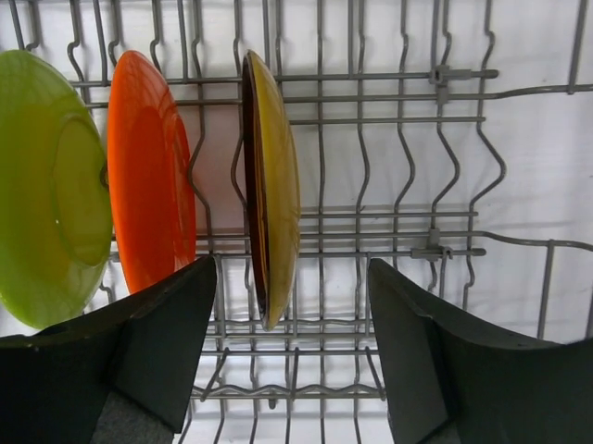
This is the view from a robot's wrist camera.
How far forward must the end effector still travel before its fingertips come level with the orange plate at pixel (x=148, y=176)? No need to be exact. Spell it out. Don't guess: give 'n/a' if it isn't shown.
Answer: three centimetres
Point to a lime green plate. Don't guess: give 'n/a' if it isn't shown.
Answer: (x=46, y=194)
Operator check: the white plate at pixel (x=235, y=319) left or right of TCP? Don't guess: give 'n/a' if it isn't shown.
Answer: n/a
